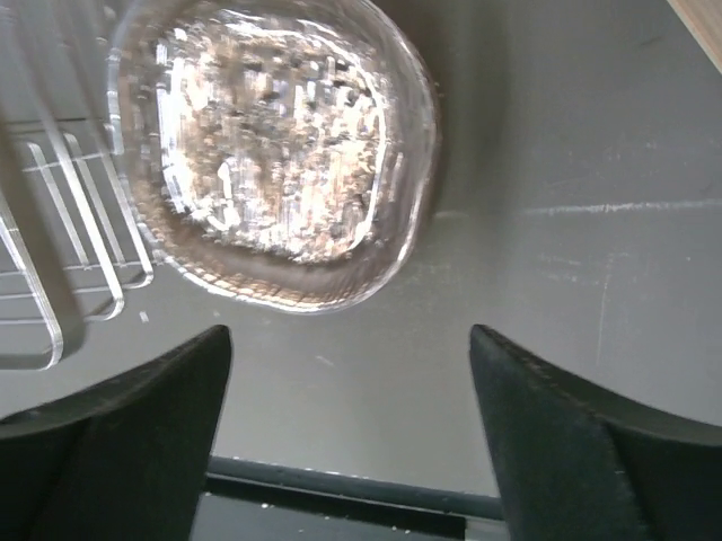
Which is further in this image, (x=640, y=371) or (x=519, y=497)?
(x=640, y=371)

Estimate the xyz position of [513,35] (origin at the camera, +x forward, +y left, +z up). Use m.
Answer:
(0.184, -0.064, 0.100)

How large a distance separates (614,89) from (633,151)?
0.027 m

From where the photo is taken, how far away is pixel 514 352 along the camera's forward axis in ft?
0.384

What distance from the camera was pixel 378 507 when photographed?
0.313m

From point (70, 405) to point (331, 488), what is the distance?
0.902ft

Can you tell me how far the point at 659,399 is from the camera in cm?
22.1

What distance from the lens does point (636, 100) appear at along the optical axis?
17.9 centimetres

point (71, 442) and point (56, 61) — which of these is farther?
point (56, 61)

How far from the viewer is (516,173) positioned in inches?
8.00

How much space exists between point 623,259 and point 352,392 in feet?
0.551

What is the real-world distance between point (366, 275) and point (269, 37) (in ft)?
0.357

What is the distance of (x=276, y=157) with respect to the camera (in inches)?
8.04

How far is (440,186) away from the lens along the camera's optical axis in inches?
8.49

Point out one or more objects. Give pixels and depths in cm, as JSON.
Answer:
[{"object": "plates", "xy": [271, 147], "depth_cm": 20.3}]

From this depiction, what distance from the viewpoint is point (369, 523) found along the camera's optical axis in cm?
31.4

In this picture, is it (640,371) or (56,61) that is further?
(56,61)

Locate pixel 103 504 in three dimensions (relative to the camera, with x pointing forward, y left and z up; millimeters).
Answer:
(73, 43, -39)
